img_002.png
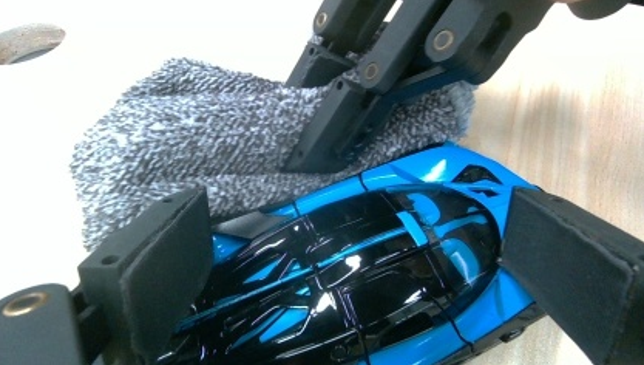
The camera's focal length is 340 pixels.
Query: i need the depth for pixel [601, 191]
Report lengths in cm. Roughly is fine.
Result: around 14 cm
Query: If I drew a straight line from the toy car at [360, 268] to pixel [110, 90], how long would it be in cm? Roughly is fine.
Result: around 18 cm
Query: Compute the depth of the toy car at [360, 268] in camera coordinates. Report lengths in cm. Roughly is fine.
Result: around 8 cm
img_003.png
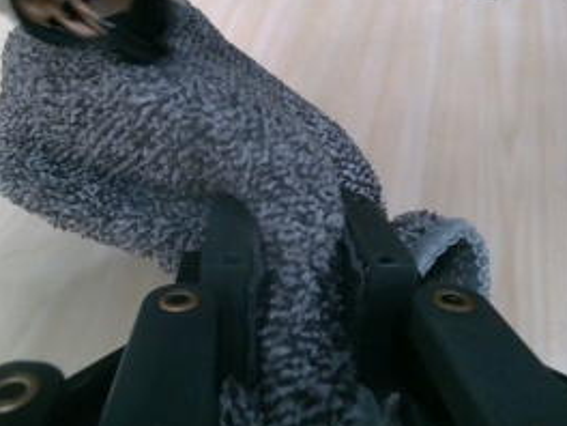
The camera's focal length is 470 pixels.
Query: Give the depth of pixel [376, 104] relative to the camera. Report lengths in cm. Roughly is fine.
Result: around 24 cm
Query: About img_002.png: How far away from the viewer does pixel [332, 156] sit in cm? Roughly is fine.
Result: around 12 cm
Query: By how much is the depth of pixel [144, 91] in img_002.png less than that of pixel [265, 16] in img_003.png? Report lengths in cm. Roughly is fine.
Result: 16 cm
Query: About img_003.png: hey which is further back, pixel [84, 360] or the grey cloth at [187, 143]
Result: pixel [84, 360]
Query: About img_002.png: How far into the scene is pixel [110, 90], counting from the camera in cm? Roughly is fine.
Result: around 19 cm
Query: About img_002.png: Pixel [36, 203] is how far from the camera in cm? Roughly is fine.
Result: around 14 cm
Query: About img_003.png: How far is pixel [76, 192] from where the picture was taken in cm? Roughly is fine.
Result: around 10 cm
